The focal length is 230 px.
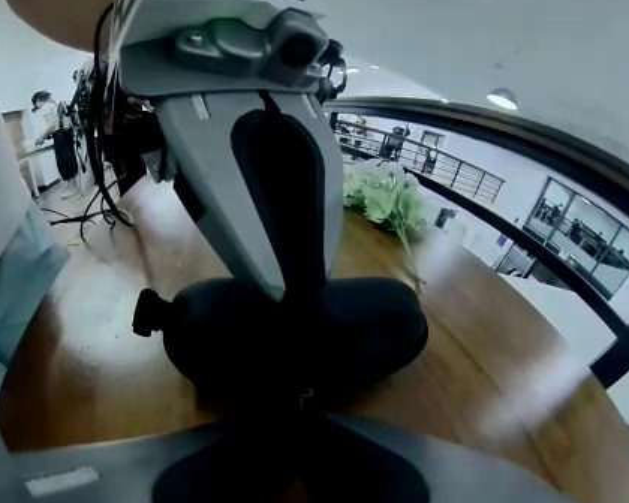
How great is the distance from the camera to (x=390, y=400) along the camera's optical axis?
12.3 cm

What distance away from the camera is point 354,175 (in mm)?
437

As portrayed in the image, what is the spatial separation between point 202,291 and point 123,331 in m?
0.091

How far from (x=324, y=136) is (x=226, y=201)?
0.074 m

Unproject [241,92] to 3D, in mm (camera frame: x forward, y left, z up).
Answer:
(94, 32, 75)

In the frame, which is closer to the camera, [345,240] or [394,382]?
[394,382]

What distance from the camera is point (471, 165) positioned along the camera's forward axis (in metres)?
4.933

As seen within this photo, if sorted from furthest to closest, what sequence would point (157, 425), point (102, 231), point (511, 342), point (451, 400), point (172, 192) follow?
point (172, 192) → point (102, 231) → point (511, 342) → point (451, 400) → point (157, 425)

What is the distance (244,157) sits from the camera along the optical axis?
9.3 centimetres

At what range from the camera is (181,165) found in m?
0.080

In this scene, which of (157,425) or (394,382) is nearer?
(157,425)

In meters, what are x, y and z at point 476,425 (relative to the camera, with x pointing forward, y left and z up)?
(0.110, -0.117, -0.115)

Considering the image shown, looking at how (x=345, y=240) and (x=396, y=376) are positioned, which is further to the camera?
(x=345, y=240)

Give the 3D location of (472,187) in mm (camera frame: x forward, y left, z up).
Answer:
(5100, -3902, 1707)

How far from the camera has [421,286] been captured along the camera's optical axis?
0.245 m

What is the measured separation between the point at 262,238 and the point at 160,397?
11.1 centimetres

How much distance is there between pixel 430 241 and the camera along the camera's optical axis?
1.205 ft

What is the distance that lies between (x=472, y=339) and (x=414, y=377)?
9.2cm

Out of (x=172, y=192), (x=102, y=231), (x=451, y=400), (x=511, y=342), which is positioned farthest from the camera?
(x=172, y=192)

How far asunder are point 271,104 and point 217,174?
0.052m

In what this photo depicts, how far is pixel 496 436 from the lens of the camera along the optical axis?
0.336ft

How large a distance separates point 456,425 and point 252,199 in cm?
18.2

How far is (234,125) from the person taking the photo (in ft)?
0.297
